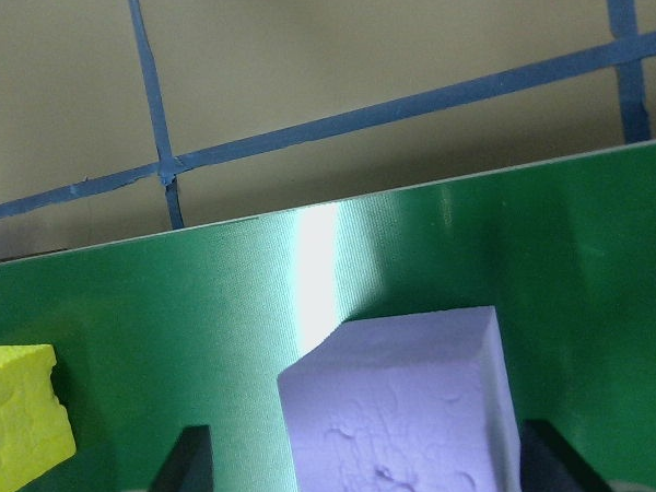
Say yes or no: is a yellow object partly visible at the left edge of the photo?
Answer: Yes, it is.
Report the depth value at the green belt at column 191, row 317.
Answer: Maybe 225 mm.
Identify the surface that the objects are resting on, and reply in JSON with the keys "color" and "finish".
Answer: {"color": "green", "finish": "shiny"}
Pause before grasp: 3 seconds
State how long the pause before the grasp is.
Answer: The pause before the grasp is 3 seconds.
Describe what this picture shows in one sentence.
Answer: A close-up view shows a purple block and part of a yellow block on a shiny green surface, with a tan area crossed by blue lines beyond it.
